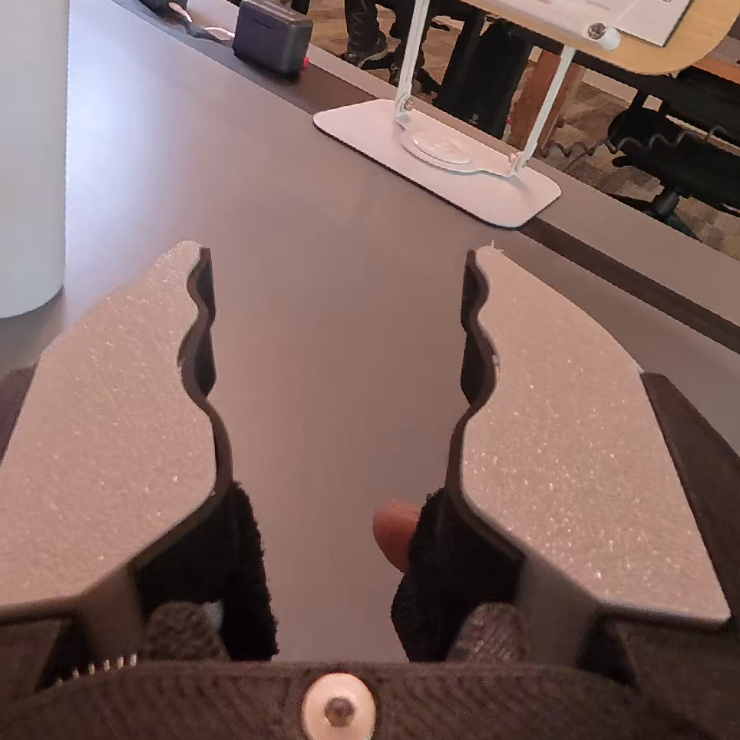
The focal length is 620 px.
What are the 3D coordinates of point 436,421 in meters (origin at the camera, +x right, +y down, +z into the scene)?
(0.033, 0.023, 0.328)

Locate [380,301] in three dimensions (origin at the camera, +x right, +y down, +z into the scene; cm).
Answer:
(0.5, -4.6, 39.0)

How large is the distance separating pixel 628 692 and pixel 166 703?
1.52 inches

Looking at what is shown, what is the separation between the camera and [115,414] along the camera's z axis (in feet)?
0.273

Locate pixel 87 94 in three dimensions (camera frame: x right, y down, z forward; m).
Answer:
(-0.235, -0.229, 0.473)

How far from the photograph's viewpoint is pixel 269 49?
62.1cm

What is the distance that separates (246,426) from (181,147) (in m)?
0.277

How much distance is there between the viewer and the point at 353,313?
1.220 feet

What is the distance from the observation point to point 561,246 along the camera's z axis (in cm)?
53.0

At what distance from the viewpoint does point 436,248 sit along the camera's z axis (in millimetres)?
462

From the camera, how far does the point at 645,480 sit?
80 mm

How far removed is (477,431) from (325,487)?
0.200 m

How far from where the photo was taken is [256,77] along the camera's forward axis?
0.615 metres

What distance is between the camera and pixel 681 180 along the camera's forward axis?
1.723m

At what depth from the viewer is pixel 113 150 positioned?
424 mm
